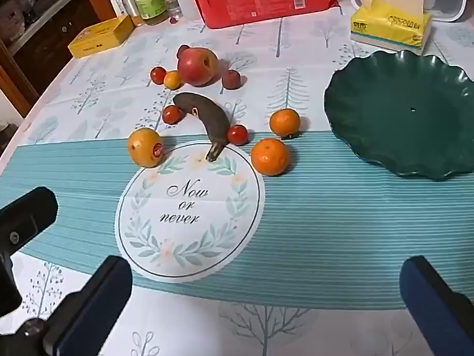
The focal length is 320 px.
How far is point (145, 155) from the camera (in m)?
0.416
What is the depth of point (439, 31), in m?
0.525
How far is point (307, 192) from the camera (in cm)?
36.7
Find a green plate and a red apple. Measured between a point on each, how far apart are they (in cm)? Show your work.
Green plate: pixel (410, 113), depth ≈ 40.0 cm
Red apple: pixel (197, 61), depth ≈ 49.6 cm
Difference across the image ≈ 32.7 cm
Depth difference = 49.6 - 40.0 = 9.6 cm
Total distance = √(difference across the image² + depth difference²) = √(32.7² + 9.6²) = 34.1 cm
